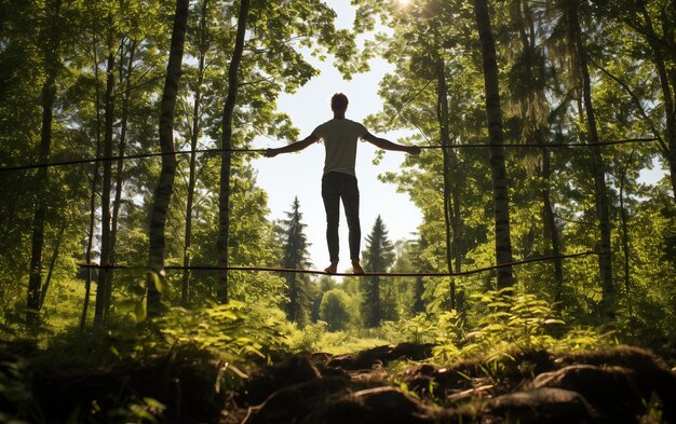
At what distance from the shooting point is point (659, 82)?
21.3m

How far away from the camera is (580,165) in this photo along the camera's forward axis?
20.7 metres

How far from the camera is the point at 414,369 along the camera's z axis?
4625 mm

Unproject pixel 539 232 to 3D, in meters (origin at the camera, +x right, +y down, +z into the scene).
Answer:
(10.87, 1.11, 25.61)

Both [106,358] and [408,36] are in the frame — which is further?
[408,36]

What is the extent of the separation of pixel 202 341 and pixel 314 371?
101cm

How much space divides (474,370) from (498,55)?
16686mm

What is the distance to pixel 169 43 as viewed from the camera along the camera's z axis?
57.1ft

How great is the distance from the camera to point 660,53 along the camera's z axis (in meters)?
13.6

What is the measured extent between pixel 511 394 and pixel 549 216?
56.7 ft

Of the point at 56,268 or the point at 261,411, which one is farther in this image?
the point at 56,268

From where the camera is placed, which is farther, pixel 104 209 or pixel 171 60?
pixel 104 209

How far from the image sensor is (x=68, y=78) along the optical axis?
1451 centimetres

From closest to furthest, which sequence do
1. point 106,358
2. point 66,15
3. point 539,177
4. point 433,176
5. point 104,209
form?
point 106,358 < point 66,15 < point 104,209 < point 539,177 < point 433,176

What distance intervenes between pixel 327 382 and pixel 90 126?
2051 centimetres

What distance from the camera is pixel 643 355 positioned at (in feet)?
12.2

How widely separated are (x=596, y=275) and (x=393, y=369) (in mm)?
22989

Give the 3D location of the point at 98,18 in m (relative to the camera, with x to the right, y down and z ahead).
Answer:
(-7.19, -5.81, 14.27)

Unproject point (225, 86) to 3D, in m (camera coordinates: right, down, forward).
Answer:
(-4.66, -5.18, 19.61)

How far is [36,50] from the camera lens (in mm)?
13359

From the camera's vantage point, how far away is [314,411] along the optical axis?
3.17 m

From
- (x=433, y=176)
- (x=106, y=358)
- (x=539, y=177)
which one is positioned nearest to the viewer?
(x=106, y=358)

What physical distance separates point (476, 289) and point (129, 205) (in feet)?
79.6
